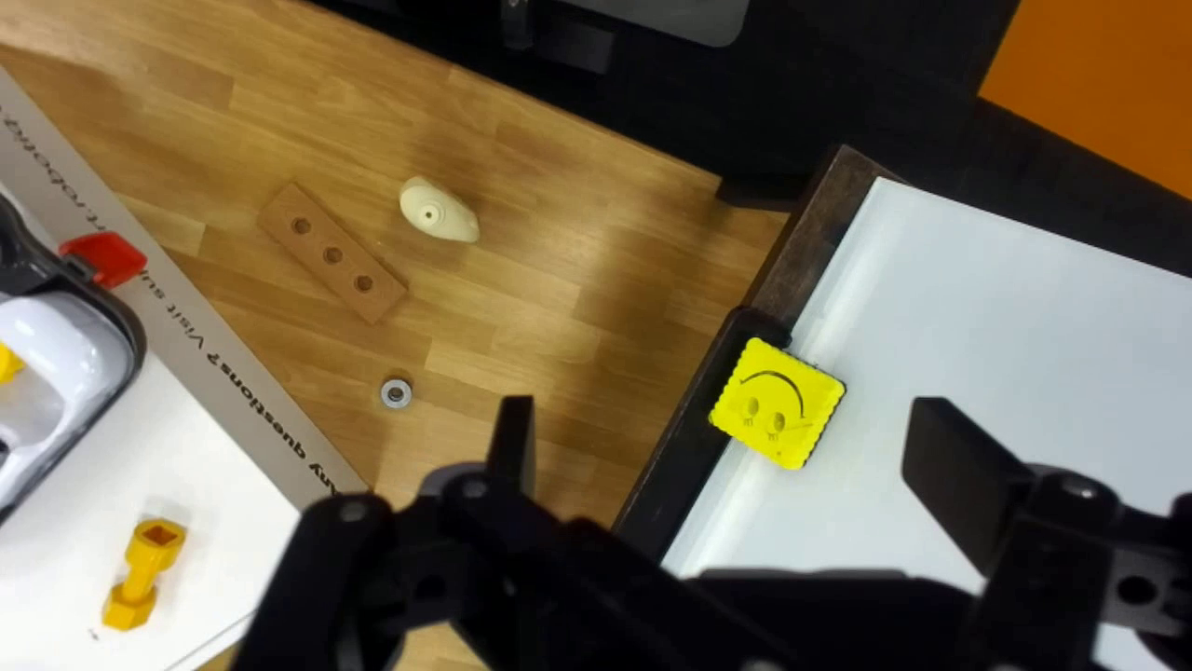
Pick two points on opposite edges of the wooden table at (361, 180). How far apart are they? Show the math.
Physical span ≈ 27.1 cm
Edges: (277, 378), (417, 52)
Span in the image = sqrt((417 - 277)^2 + (378 - 52)^2) = 355 px
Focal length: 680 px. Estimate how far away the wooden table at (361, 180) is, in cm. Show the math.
Depth = focal length * physical span / span in the image = 680 * 27.1 / 355 = 51.9 cm
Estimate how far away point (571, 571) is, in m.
0.09
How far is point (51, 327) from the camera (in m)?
0.36
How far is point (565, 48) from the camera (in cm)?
115.4
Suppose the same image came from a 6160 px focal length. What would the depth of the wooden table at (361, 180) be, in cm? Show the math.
Depth = focal length * physical span / span in the image = 6160 * 27.1 / 355 = 470.2 cm
